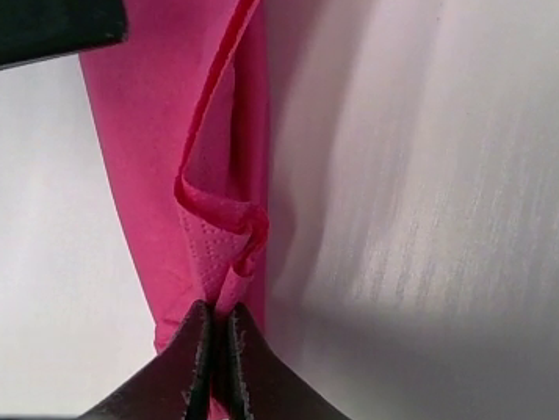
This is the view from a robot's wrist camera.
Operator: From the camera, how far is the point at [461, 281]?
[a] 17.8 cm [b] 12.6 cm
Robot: b
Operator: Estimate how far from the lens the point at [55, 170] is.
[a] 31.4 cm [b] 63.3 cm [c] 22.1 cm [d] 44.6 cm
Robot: c
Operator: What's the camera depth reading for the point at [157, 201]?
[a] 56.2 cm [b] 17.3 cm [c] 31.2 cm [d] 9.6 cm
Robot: b
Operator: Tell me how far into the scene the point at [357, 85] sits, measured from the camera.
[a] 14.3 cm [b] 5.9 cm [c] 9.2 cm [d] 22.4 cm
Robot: a
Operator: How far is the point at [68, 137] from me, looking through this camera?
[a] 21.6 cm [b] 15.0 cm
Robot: a
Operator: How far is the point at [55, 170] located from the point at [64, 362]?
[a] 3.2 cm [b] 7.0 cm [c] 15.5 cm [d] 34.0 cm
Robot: b
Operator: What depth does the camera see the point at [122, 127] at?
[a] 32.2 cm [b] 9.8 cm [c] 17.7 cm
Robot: c
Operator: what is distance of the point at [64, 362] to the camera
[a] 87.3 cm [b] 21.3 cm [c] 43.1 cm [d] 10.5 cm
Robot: b
